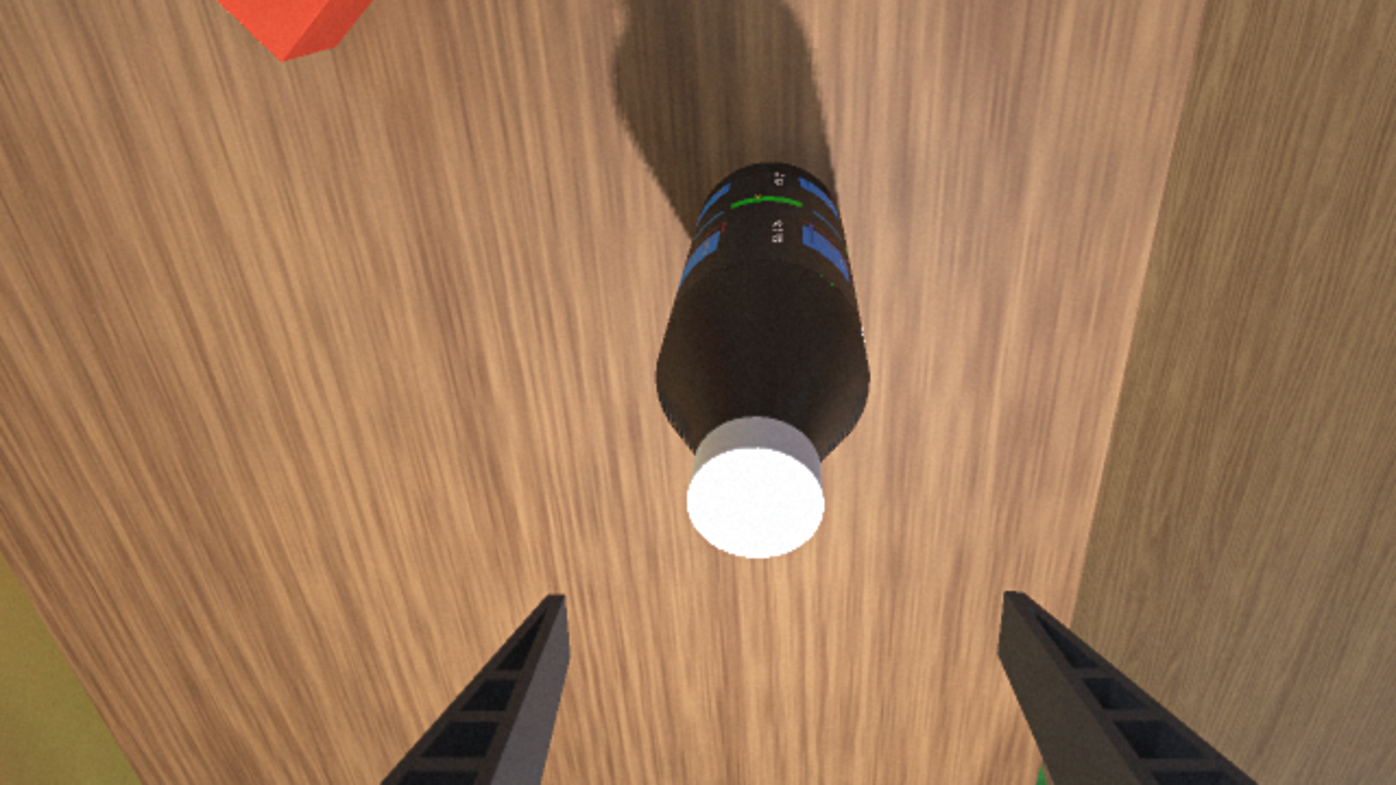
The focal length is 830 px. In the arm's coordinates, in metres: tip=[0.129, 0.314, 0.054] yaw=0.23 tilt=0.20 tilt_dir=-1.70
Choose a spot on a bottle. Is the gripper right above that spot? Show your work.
Bottle: pixel (764, 358)
Spot straight below the gripper: (783, 509)
Offset right in the image ≈ -0.005 m
Offset up in the image ≈ 0.021 m
Image right, in the arm's axes = (cos(yaw), sin(yaw)) = (cos(0.23), sin(0.23)) = (0.974, 0.228)
Image up, in the arm's axes = (-sin(yaw), cos(yaw)) = (-0.228, 0.974)
Move = offset right × image right + offset up × image up = -0.005 × (0.974, 0.228) + 0.021 × (-0.228, 0.974) = (-0.010, 0.019) m
Target = tip + move = (0.129, 0.314) + (-0.010, 0.019) = (0.119, 0.333) m
Distance to move = √((-0.010)² + 0.019²) = 0.021 m
Lined up (within 0.02 m)? 0.021 ≥ 0.02, so no
